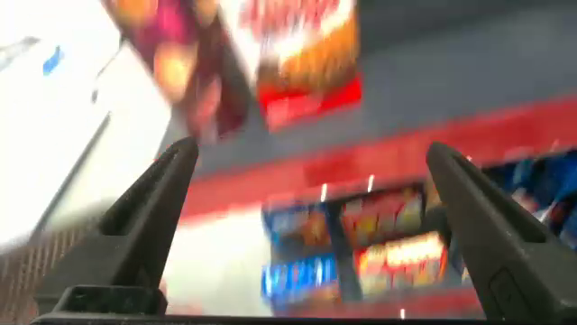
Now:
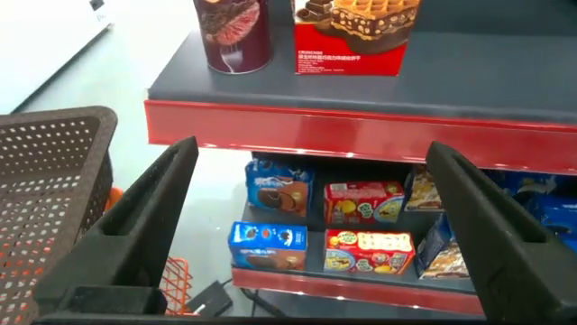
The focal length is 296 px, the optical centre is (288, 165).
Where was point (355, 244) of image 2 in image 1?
[385, 260]
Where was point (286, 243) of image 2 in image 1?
[318, 277]
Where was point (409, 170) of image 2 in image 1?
hidden
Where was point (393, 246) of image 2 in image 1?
[423, 254]
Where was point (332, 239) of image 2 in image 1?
[361, 261]
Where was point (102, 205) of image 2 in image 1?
hidden
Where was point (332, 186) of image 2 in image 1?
[347, 205]
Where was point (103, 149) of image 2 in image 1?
hidden
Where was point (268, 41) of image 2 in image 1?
[237, 107]
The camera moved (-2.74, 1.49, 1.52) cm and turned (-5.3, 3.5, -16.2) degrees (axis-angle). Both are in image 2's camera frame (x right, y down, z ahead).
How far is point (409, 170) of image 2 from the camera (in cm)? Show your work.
In image 1: hidden, so can't triangulate
Depth by eye ≈ 61.4 cm
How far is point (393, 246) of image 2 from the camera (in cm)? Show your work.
In image 1: (423, 254)
Lens distortion: small
Without the rotation = (423, 254) rotated by (5.3, -3.5, 16.2) degrees = (374, 253)
Parallax in x = 374 - 393 = -19 px
Pixels from centre = 374 - 288 = 86 px
Depth = (focal length · move right - pixels from centre · move ahead) / parallax = (296 · (-2.74) - 86 · 1.52) / (-19) = (-811.04 - 130.72) / (-19) = -941.76 / (-19) = 49.6 cm
